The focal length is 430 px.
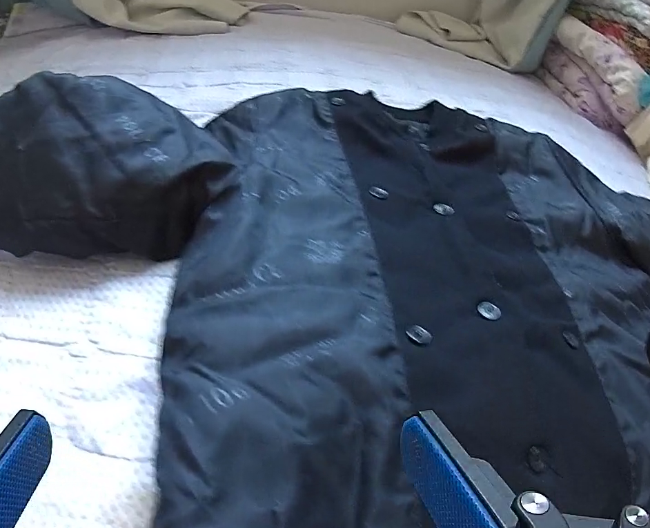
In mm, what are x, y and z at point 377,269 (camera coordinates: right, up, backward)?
(39, -4, -315)

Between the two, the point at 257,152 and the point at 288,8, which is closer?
the point at 257,152

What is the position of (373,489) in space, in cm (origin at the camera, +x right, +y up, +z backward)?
(3.0, -11.3, -19.6)

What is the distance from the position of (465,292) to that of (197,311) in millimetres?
203

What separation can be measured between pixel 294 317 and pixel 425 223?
176 millimetres

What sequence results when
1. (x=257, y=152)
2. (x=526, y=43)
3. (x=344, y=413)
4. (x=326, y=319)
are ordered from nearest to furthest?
(x=344, y=413)
(x=326, y=319)
(x=257, y=152)
(x=526, y=43)

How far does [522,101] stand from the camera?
0.706 metres

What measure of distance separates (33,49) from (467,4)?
1031mm

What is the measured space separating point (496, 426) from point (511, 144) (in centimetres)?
37.5

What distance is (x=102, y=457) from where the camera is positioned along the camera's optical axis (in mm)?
204

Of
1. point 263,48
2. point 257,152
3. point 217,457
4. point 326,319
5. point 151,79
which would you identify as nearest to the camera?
point 217,457

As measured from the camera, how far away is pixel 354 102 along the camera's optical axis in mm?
484

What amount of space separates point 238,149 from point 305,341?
22.5cm

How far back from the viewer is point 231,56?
63.9cm

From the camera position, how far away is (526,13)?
787 millimetres

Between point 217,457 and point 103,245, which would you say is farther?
point 103,245

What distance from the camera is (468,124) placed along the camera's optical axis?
512 mm

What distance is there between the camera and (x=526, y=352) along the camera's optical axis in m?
0.284

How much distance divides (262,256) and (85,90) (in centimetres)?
21.1

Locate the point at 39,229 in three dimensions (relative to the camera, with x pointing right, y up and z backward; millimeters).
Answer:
(-212, 30, -269)

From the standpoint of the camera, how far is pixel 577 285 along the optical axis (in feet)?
1.132

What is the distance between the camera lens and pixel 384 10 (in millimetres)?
930

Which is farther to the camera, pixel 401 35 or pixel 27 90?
pixel 401 35
